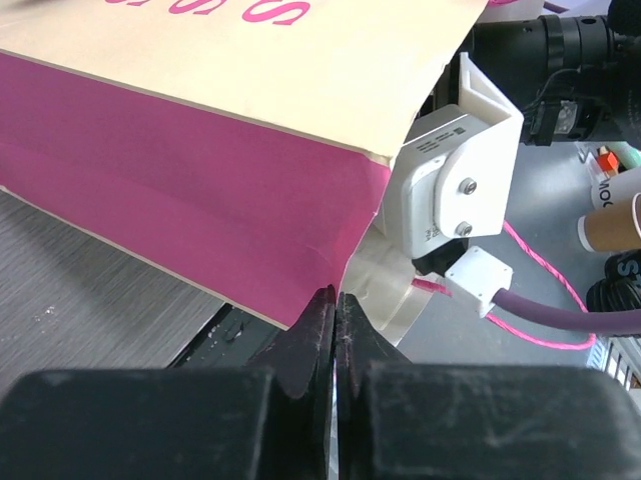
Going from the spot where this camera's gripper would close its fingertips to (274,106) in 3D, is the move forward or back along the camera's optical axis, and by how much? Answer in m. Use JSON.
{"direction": "back", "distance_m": 0.036}

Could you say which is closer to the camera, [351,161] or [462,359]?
[351,161]

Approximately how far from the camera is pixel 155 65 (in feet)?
0.435

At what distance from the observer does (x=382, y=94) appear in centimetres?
11.2

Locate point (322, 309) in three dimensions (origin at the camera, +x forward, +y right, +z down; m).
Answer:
(0.116, 0.001, 0.019)

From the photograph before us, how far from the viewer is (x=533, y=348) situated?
568 mm

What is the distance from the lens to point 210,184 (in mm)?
141

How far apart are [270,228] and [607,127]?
16.0 centimetres

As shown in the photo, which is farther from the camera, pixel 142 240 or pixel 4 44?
pixel 142 240

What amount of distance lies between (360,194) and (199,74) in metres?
0.059

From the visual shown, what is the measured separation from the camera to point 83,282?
0.303m

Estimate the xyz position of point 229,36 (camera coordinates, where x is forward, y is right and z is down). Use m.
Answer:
(0.136, -0.028, -0.064)

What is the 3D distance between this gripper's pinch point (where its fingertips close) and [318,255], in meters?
0.019

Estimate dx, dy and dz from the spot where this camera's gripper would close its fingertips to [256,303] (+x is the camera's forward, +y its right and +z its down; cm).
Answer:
(3.3, -3.1, 0.8)

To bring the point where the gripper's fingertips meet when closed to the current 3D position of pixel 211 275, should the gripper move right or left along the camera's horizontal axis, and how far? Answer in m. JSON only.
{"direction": "left", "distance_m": 0.051}

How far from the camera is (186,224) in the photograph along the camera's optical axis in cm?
16.8

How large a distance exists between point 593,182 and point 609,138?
0.684 m

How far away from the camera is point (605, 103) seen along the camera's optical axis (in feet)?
0.594

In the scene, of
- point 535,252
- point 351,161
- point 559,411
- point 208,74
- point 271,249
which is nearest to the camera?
point 559,411

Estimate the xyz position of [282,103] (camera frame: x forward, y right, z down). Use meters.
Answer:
(0.114, -0.010, -0.036)

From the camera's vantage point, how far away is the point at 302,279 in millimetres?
150

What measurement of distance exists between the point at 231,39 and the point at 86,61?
0.156 feet

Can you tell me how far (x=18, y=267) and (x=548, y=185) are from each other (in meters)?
0.695

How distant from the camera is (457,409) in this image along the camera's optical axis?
0.103 ft

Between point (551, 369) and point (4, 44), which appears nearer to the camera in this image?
point (551, 369)

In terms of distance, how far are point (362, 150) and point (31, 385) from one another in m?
0.082

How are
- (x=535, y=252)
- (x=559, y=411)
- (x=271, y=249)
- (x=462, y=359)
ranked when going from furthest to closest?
1. (x=535, y=252)
2. (x=462, y=359)
3. (x=271, y=249)
4. (x=559, y=411)
